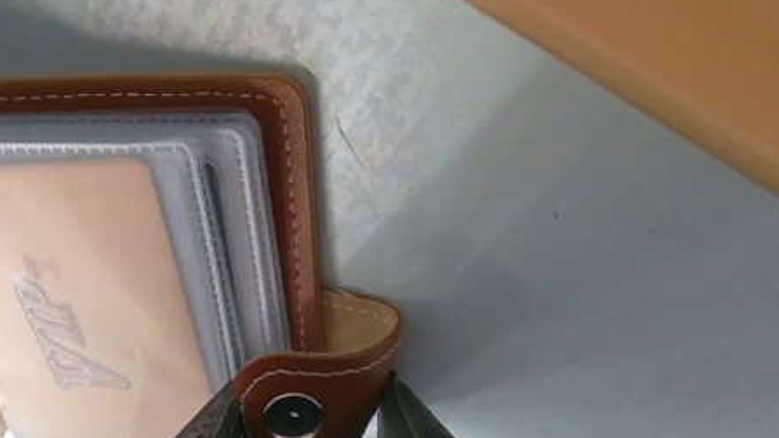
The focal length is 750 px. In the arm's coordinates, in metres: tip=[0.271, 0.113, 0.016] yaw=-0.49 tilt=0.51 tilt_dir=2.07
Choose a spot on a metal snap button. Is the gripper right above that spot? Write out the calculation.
Metal snap button: pixel (291, 412)
Spot straight below the gripper: (313, 392)
Error right in the picture ~ 0.002 m
Error up in the picture ~ 0.005 m (measured parallel to the ground, though from here the point appears below the landing spot)
Picture right, in the arm's axes = (cos(yaw), sin(yaw)) = (cos(-0.49), sin(-0.49)) = (0.882, -0.471)
Picture up, in the arm's axes = (-sin(yaw), cos(yaw)) = (0.471, 0.882)
Move = error right * picture right + error up * picture up = 0.002 * (0.882, -0.471) + 0.005 * (0.471, 0.882) = (0.004, 0.003) m
New position = tip + move = (0.271, 0.113) + (0.004, 0.003) = (0.275, 0.116) m
Length of the move = sqrt(0.004**2 + 0.003**2) = 0.005 m
Lined up (within 0.02 m)? 0.005 < 0.02, so yes
